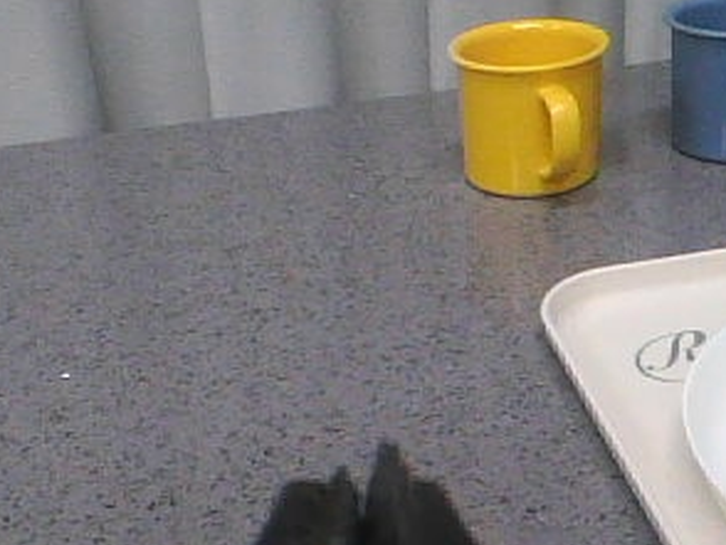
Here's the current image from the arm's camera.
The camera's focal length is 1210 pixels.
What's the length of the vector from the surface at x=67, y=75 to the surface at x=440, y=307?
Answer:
33.1 cm
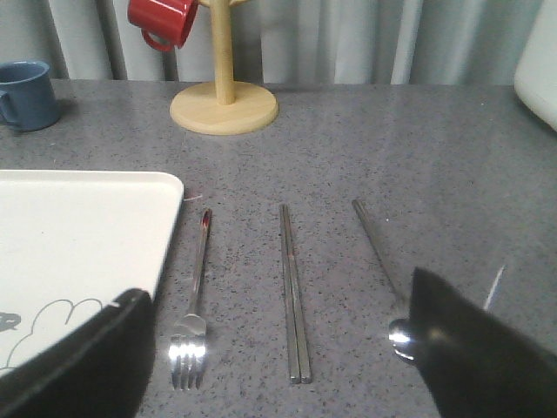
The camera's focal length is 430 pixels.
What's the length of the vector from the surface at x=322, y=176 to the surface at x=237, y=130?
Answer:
13.9 cm
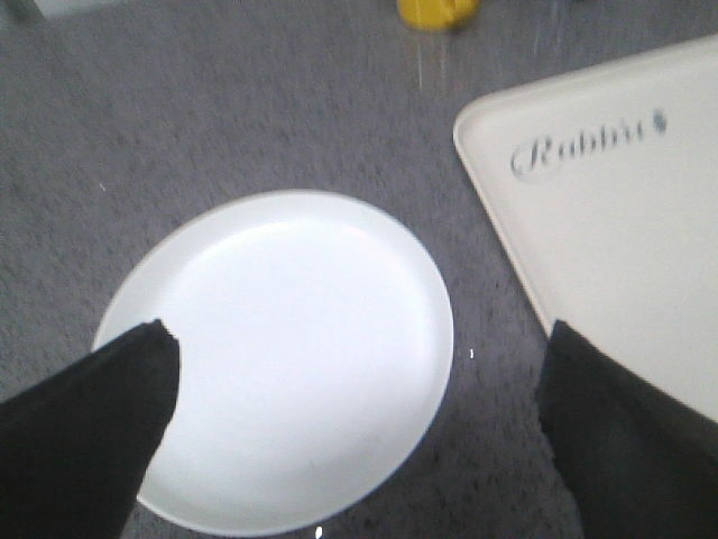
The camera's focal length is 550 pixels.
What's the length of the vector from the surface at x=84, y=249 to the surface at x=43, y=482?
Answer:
31.8 cm
